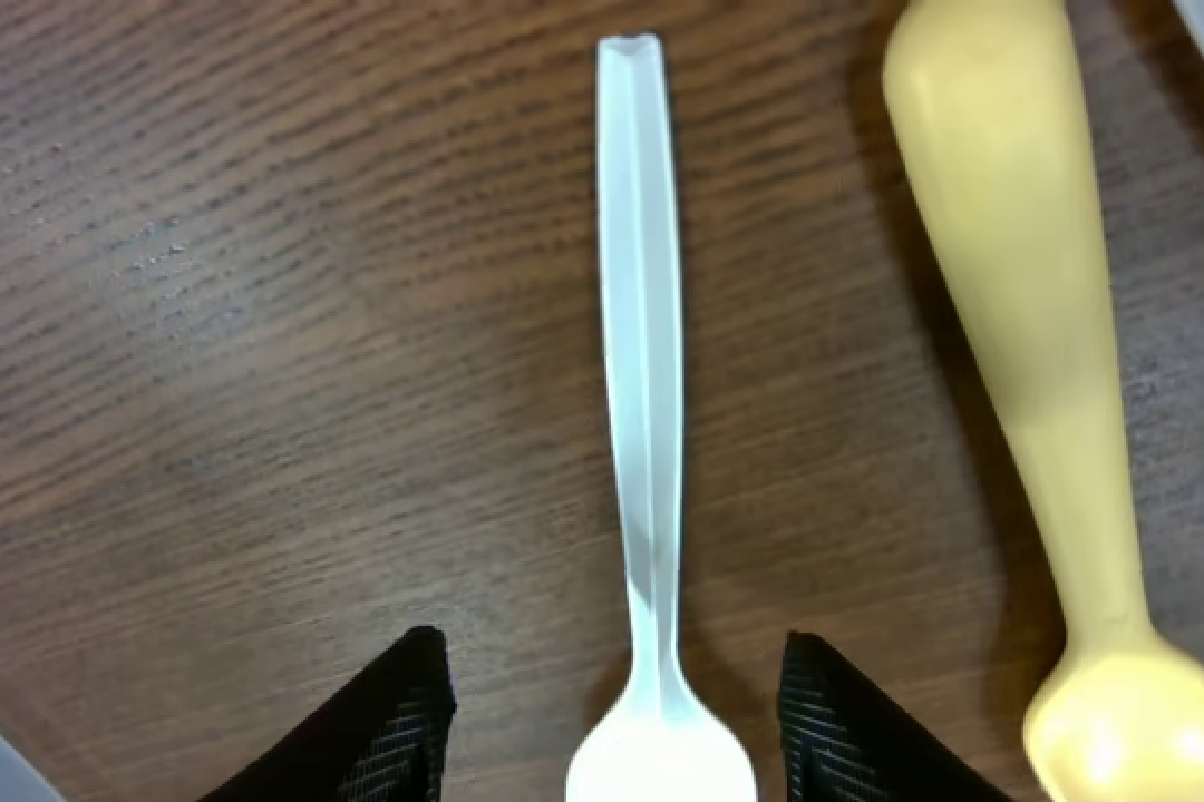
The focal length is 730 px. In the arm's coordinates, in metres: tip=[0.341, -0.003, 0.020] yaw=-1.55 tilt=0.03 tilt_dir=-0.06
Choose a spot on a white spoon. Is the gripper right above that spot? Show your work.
White spoon: pixel (656, 756)
Spot straight below the gripper: (613, 528)
Gap right in the image ~ 0.009 m
Gap up in the image ~ -0.052 m
Image right, in the arm's axes = (cos(yaw), sin(yaw)) = (cos(-1.55), sin(-1.55)) = (0.021, -1.000)
Image up, in the arm's axes = (-sin(yaw), cos(yaw)) = (1.000, 0.021)
Move = gap right * image right + gap up * image up = 0.009 * (0.021, -1.000) + (-0.052) * (1.000, 0.021) = (-0.052, -0.010) m
Goal = tip + move = (0.341, -0.003) + (-0.052, -0.010) = (0.289, -0.013) m
Length of the move = sqrt((-0.052)**2 + (-0.010)**2) = 0.053 m
Lined up (within 0.02 m)? 0.053 >= 0.02, so no
